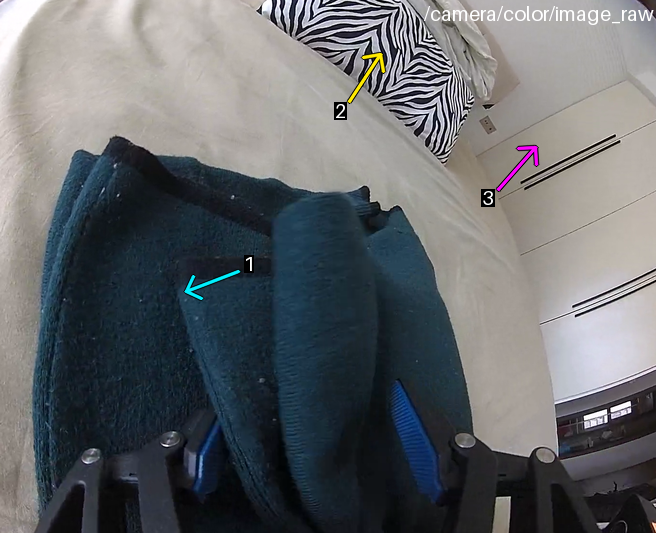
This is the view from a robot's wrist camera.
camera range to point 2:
507 mm
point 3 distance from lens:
1770 mm
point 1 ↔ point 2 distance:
641 mm
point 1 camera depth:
104 mm
